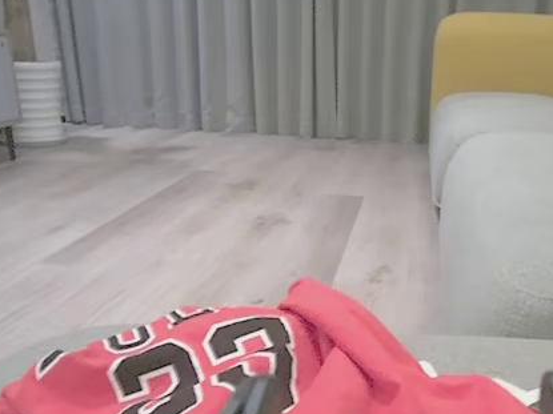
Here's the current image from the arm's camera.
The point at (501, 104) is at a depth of 2.2 meters.
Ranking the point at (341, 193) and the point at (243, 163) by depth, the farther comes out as the point at (243, 163).
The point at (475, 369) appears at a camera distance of 0.4 meters.
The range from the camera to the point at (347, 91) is 3.7 meters.
